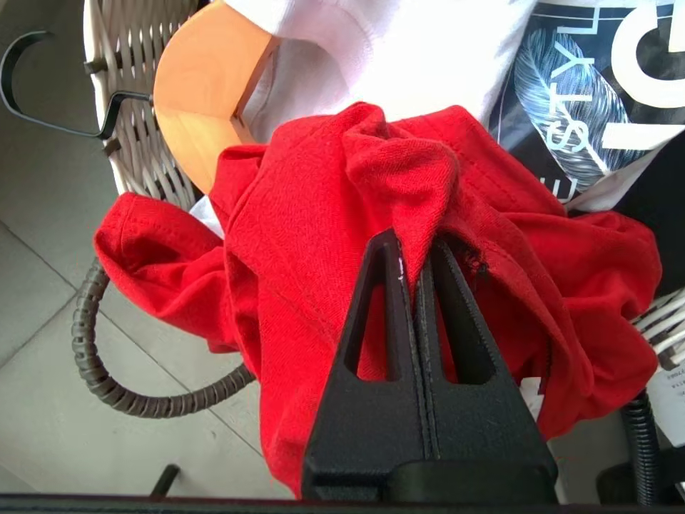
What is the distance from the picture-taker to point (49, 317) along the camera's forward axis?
81.7cm

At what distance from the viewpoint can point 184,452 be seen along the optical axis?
0.916 metres

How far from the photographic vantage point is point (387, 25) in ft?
0.702

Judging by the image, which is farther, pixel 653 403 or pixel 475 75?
pixel 653 403

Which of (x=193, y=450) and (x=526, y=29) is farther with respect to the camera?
(x=193, y=450)

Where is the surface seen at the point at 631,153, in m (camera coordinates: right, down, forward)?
(0.121, -0.044, 0.189)

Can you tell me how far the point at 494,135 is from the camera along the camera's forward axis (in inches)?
7.74

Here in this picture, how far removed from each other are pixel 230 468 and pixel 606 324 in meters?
0.866

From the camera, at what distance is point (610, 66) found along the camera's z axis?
0.184 m

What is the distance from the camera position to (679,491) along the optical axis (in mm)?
386

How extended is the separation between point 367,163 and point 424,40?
107 mm

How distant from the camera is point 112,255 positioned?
0.249 meters

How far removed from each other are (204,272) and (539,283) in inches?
6.50

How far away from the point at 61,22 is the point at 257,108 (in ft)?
1.577

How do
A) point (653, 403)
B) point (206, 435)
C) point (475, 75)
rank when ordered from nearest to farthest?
point (475, 75) < point (653, 403) < point (206, 435)

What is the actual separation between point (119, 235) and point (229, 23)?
0.121 meters

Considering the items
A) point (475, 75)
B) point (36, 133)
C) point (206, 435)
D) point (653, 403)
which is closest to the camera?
point (475, 75)

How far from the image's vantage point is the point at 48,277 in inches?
30.34

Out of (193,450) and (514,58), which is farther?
(193,450)

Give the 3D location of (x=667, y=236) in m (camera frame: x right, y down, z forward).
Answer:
(0.161, -0.010, 0.223)

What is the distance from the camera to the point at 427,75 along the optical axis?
0.668 ft

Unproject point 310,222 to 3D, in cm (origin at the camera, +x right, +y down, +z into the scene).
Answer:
(-1.0, -1.0, 14.0)

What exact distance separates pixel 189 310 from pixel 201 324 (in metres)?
0.010
